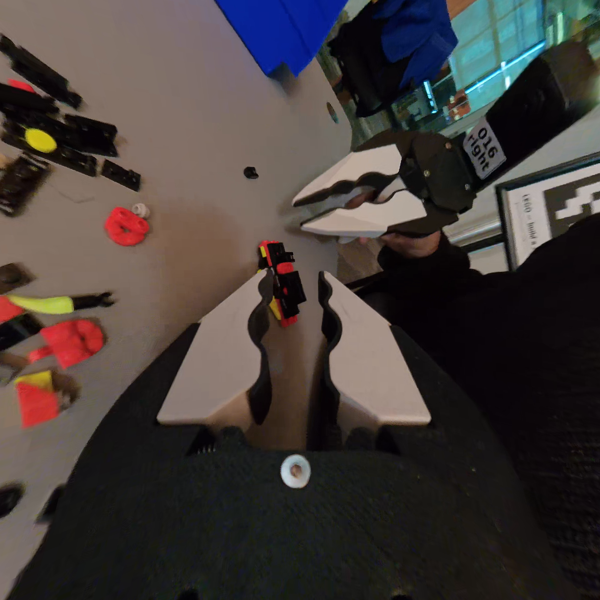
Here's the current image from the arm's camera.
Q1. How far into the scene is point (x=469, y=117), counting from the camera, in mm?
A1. 3264 mm

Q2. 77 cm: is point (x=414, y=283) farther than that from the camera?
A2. no

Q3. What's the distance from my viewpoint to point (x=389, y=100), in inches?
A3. 76.9 in

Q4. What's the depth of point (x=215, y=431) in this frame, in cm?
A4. 6.4 cm

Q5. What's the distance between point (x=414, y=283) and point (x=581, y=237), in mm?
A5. 155 mm

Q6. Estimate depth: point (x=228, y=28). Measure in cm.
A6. 24.0 cm

